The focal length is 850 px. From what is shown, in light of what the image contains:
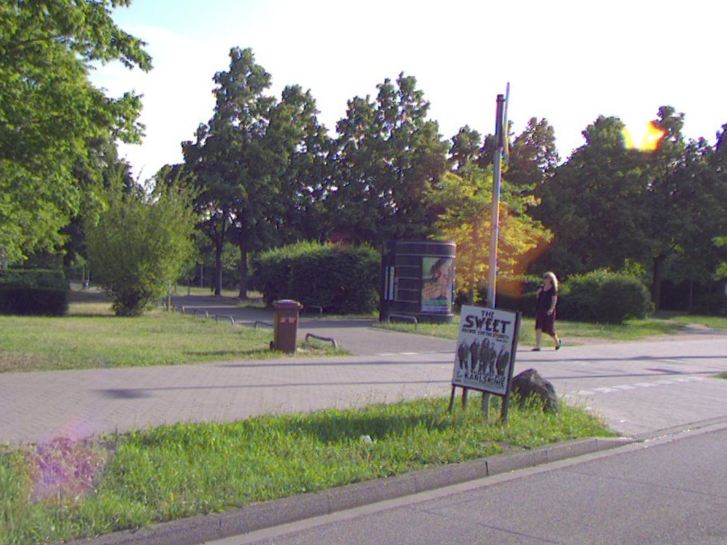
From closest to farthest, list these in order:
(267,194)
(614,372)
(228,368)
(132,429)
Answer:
(132,429) < (228,368) < (614,372) < (267,194)

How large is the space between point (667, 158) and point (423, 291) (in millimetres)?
36145

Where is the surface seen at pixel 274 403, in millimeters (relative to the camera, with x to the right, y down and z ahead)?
(-958, 1359, 9120)

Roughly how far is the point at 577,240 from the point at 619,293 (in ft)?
64.3

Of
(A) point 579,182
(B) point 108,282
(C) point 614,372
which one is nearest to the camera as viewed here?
(C) point 614,372

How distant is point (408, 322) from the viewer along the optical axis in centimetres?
2506

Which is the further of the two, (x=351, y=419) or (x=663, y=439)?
(x=663, y=439)

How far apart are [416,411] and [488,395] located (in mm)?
1673

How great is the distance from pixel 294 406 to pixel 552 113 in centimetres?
5121

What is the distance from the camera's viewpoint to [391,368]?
13.4 metres

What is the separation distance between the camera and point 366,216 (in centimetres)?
4868

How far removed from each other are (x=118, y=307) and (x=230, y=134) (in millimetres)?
22744

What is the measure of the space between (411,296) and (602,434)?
19256 millimetres

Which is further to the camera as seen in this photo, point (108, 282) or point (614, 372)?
point (108, 282)

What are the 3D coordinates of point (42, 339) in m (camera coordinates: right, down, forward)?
(-5.96, 1.21, 15.12)

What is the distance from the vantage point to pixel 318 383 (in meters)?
11.1

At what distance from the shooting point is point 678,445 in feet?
30.7

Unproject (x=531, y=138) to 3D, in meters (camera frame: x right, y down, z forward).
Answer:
(10.41, -8.15, 56.92)

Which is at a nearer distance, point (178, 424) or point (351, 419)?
point (178, 424)

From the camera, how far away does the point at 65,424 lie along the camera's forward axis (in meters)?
7.16

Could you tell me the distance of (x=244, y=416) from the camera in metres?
7.96

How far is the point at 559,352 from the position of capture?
59.4ft

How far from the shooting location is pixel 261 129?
48.9m
